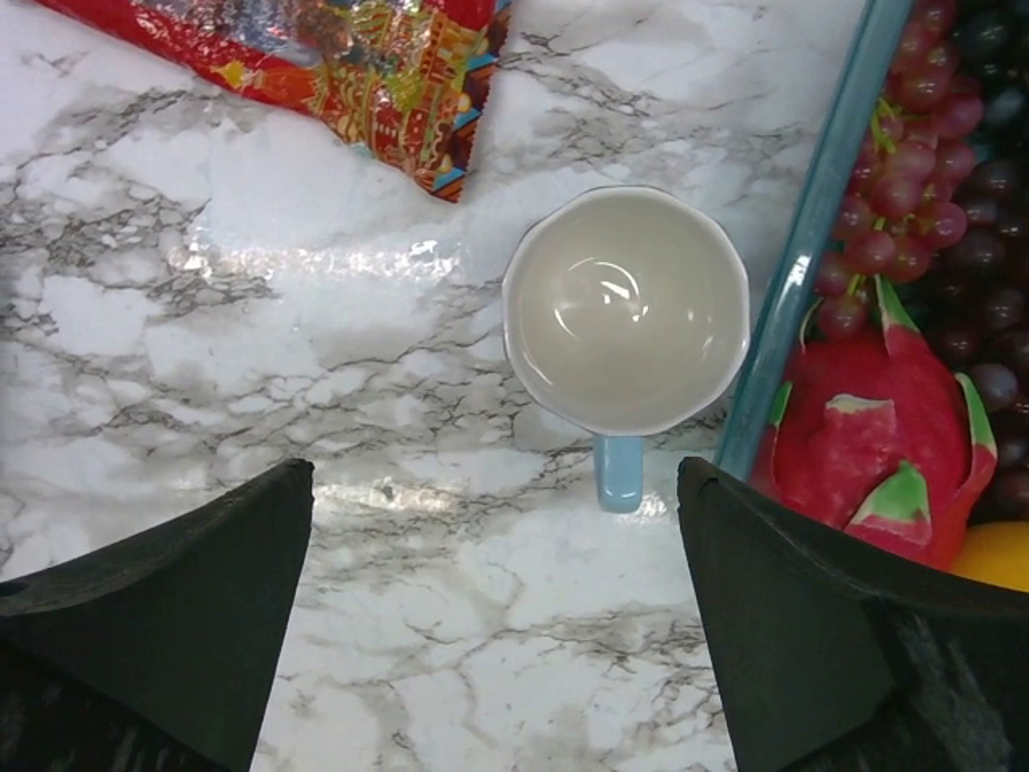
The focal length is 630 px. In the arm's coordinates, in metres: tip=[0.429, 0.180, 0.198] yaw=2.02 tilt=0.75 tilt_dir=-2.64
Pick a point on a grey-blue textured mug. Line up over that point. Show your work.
Grey-blue textured mug: pixel (627, 298)
Spot straight below the gripper: (523, 385)
Error right in the picture ≈ 0.041 m
Error up in the picture ≈ 0.042 m
Picture right, in the arm's axes = (cos(yaw), sin(yaw)) = (cos(2.02), sin(2.02)) = (-0.434, 0.901)
Picture up, in the arm's axes = (-sin(yaw), cos(yaw)) = (-0.901, -0.434)
Move = error right × picture right + error up × picture up = 0.041 × (-0.434, 0.901) + 0.042 × (-0.901, -0.434) = (-0.056, 0.019) m
New position = tip + move = (0.429, 0.180) + (-0.056, 0.019) = (0.373, 0.199) m
Distance to move = √((-0.056)² + 0.019²) = 0.059 m
Already lined up (within 0.02 m)? 0.059 ≥ 0.02, so no
